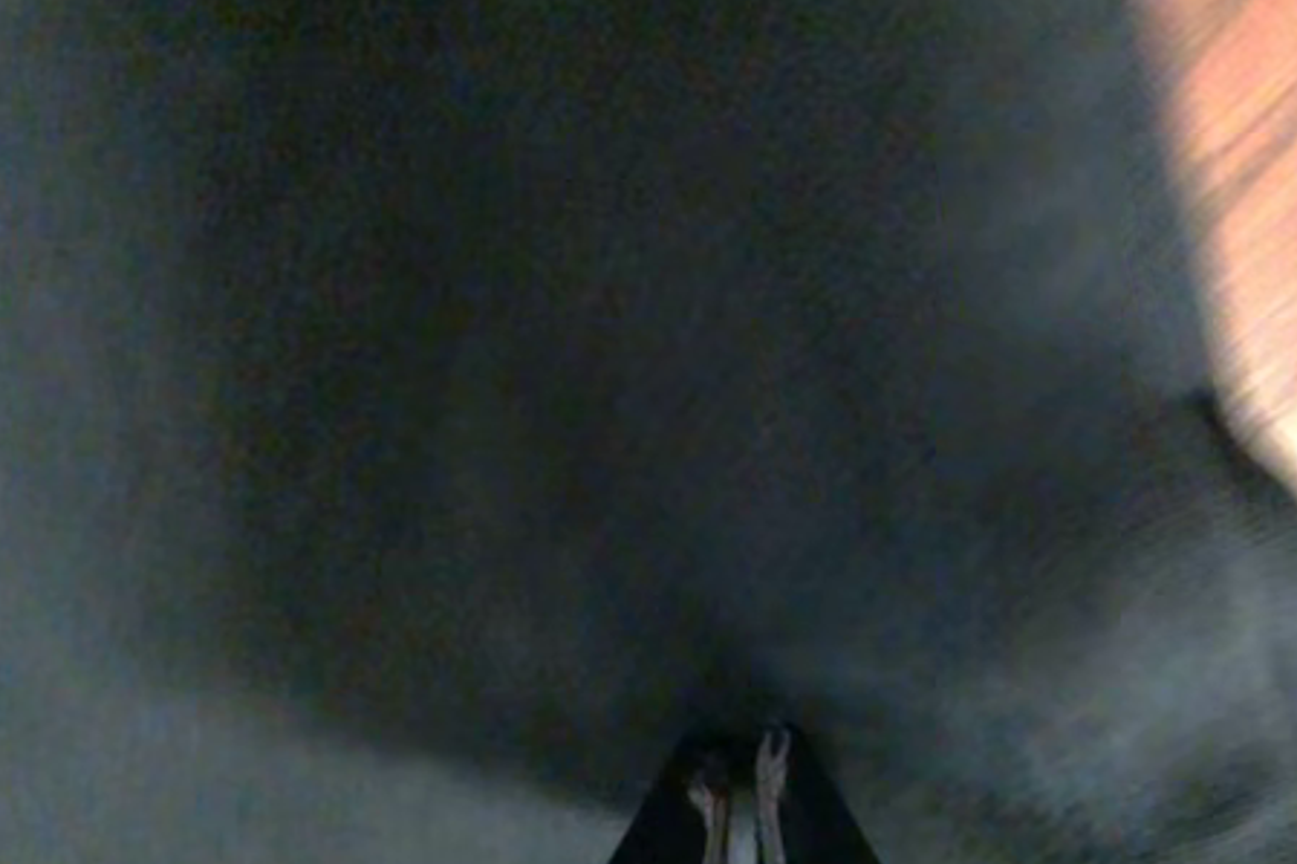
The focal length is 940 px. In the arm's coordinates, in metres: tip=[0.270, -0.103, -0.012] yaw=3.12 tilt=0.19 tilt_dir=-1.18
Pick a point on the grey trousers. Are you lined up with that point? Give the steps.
Grey trousers: pixel (524, 377)
Spot straight below the gripper: (741, 803)
Gap right in the picture ≈ -0.020 m
Gap up in the picture ≈ 0.044 m
Picture right, in the arm's axes = (cos(yaw), sin(yaw)) = (cos(3.12), sin(3.12)) = (-1.000, 0.022)
Picture up, in the arm's axes = (-sin(yaw), cos(yaw)) = (-0.022, -1.000)
Move = gap right × picture right + gap up × picture up = -0.020 × (-1.000, 0.022) + 0.044 × (-0.022, -1.000) = (0.019, -0.044) m
New position = tip + move = (0.270, -0.103) + (0.019, -0.044) = (0.289, -0.147) m
Length of the move = √(0.019² + (-0.044)²) = 0.048 m
Lined up (within 0.02 m)? 0.048 ≥ 0.02, so no
